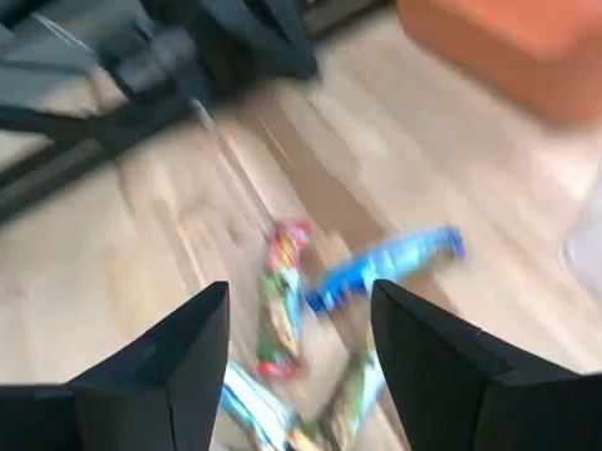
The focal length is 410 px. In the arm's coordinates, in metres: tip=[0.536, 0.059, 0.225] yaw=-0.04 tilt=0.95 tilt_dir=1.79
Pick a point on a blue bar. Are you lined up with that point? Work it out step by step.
Blue bar: pixel (386, 263)
Where the gripper would land if lowered straight down: (380, 406)
Error right in the picture: about 0.021 m
Error up in the picture: about 0.098 m
Picture right, in the arm's axes = (cos(yaw), sin(yaw)) = (cos(-0.04), sin(-0.04)) = (0.999, -0.040)
Picture up, in the arm's axes = (-sin(yaw), cos(yaw)) = (0.040, 0.999)
Move = error right * picture right + error up * picture up = 0.021 * (0.999, -0.040) + 0.098 * (0.040, 0.999) = (0.025, 0.097) m
New position = tip + move = (0.536, 0.059) + (0.025, 0.097) = (0.561, 0.156) m
Distance to move = sqrt(0.025^2 + 0.097^2) = 0.100 m
Lined up (within 0.02 m)? 0.100 >= 0.02, so no
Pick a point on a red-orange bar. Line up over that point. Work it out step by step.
Red-orange bar: pixel (284, 301)
Where the gripper would land if lowered straight down: (380, 406)
Error right in the picture: about -0.061 m
Error up in the picture: about 0.077 m
Picture right, in the arm's axes = (cos(yaw), sin(yaw)) = (cos(-0.04), sin(-0.04)) = (0.999, -0.040)
Picture up, in the arm's axes = (-sin(yaw), cos(yaw)) = (0.040, 0.999)
Move = error right * picture right + error up * picture up = -0.061 * (0.999, -0.040) + 0.077 * (0.040, 0.999) = (-0.058, 0.079) m
New position = tip + move = (0.536, 0.059) + (-0.058, 0.079) = (0.478, 0.138) m
Distance to move = sqrt((-0.058)^2 + 0.079^2) = 0.098 m
Lined up before the move (within 0.02 m)? 0.098 >= 0.02, so no
